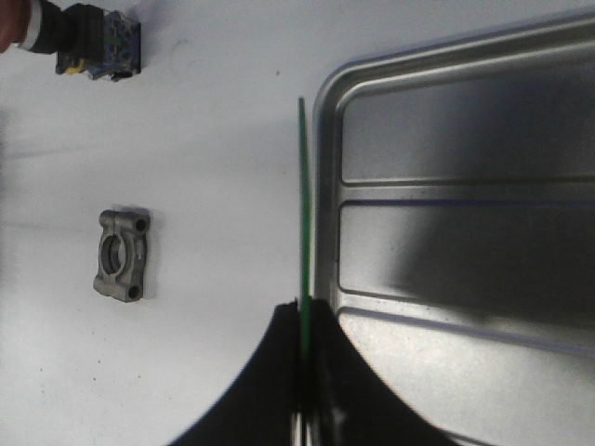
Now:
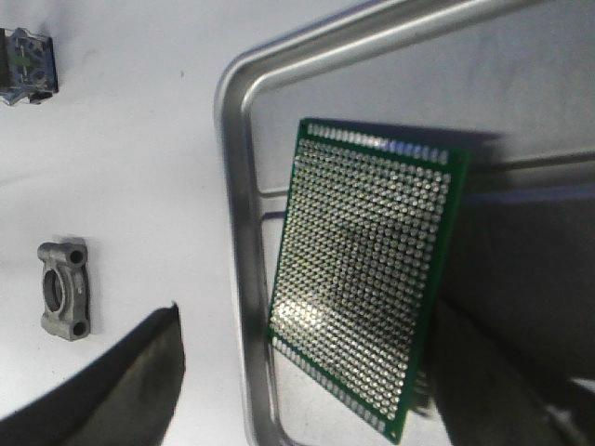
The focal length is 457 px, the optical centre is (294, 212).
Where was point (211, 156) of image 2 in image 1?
[296, 147]
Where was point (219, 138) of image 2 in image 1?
[315, 132]
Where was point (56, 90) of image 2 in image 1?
[138, 71]
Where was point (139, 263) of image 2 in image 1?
[206, 235]
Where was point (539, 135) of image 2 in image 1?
out of view
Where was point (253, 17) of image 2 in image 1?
[357, 32]
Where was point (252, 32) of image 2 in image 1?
[354, 45]
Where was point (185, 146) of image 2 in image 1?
[271, 135]
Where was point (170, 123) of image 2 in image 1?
[258, 114]
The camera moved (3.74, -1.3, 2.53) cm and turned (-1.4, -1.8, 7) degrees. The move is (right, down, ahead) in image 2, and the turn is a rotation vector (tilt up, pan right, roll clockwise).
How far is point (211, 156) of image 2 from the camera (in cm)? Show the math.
In image 1: (296, 147)
Lens distortion: small
Without the rotation = (296, 147) rotated by (1.4, 1.8, -7) degrees = (302, 135)
Shift in x = 302 − 211 = 91 px
Pixels from centre = 302 − 294 = 8 px
Depth = (focal length × move right − pixels from centre × move ahead) / shift = (457 × 3.74 − 8 × 2.53) / 91 = (1709.18 − 20.24) / 91 = 1688.94 / 91 = 18.6 cm
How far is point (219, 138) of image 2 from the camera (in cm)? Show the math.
In image 1: (315, 132)
Lens distortion: small
Without the rotation = (315, 132) rotated by (1.4, 1.8, -7) degrees = (319, 117)
Shift in x = 319 − 219 = 100 px
Pixels from centre = 319 − 294 = 25 px
Depth = (focal length × move right − pixels from centre × move ahead) / shift = (457 × 3.74 − 25 × 2.53) / 100 = (1709.18 − 63.25) / 100 = 1645.93 / 100 = 16.5 cm
